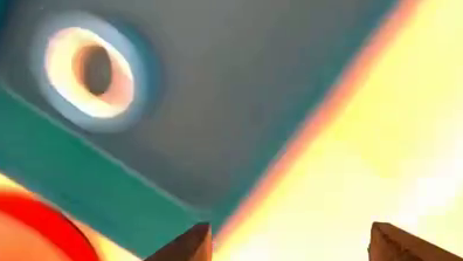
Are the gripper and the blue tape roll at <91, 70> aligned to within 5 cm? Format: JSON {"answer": false}
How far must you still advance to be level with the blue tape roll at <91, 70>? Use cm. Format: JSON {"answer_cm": 13.0}
